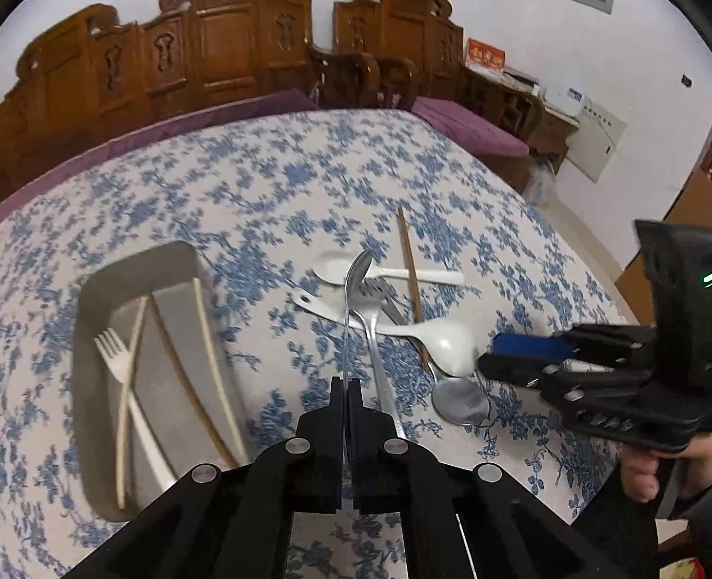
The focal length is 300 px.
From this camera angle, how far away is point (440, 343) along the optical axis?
9.36 inches

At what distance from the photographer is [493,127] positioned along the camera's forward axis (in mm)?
1045

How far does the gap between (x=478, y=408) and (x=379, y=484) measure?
0.616ft

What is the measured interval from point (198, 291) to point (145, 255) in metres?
0.063

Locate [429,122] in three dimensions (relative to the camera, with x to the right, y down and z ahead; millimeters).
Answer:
(247, -559, 868)

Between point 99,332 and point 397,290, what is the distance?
29.1cm

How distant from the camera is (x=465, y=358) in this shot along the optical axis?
23.9 centimetres

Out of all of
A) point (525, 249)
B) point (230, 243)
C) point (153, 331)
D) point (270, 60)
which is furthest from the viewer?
point (270, 60)

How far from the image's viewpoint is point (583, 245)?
53.47 inches

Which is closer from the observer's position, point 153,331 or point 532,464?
point 532,464

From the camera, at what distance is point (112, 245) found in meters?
0.284

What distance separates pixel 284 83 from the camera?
0.995m

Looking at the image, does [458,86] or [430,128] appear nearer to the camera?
[430,128]

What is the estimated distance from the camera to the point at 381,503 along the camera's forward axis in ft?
0.207

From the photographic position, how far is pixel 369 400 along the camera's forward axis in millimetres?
219

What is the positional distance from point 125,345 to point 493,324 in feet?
1.163

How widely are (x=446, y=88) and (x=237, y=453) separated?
1689 millimetres

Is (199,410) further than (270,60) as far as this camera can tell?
No

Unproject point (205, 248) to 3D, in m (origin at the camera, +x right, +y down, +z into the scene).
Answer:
(-0.163, -0.047, 0.295)

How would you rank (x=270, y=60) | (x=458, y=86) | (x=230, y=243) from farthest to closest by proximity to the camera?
(x=458, y=86), (x=270, y=60), (x=230, y=243)

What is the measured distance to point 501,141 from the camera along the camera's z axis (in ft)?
3.088

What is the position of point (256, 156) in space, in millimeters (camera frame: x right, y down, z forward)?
(-157, -216, 433)

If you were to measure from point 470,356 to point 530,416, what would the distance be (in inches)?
3.30
